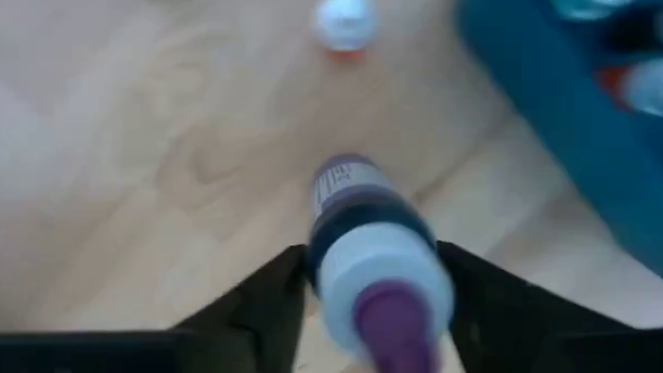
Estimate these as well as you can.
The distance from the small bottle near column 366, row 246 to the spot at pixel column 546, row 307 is 3.5 cm.
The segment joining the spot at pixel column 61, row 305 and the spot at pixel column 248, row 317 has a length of 17.4 cm.
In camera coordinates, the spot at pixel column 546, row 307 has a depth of 6.3 cm.
